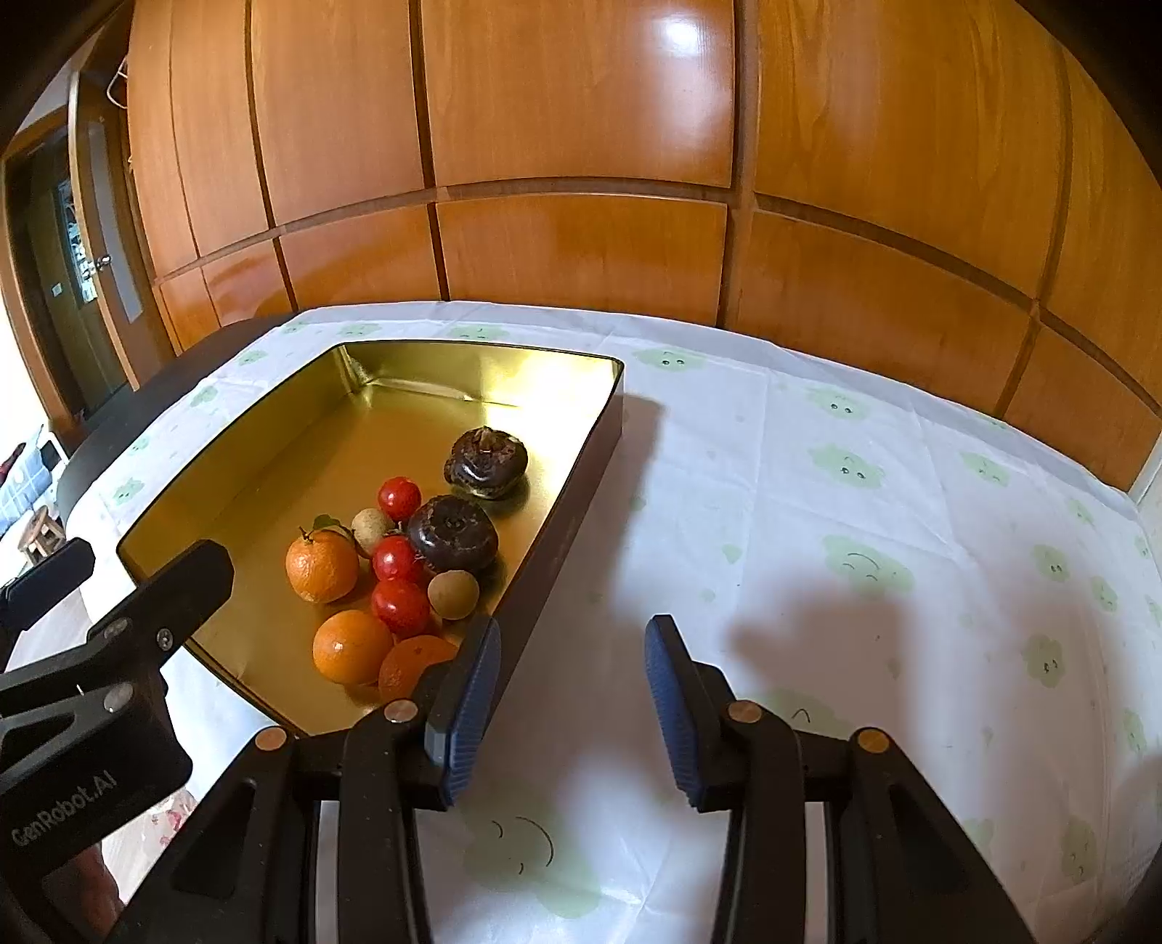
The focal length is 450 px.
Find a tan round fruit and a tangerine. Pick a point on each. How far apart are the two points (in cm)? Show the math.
Tan round fruit: at (454, 591), depth ≈ 20.0 cm
Tangerine: at (409, 657), depth ≈ 16.2 cm
Difference in the image plane ≈ 2.2 cm
Depth difference = 20.0 - 16.2 = 3.8 cm
Total distance = √(difference in the image plane² + depth difference²) = √(2.2² + 3.8²) = 4.4 cm
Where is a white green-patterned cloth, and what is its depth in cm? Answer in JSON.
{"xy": [869, 549], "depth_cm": 24.4}
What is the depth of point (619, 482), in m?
0.28
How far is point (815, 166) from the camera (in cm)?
31.0
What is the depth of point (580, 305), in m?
0.53
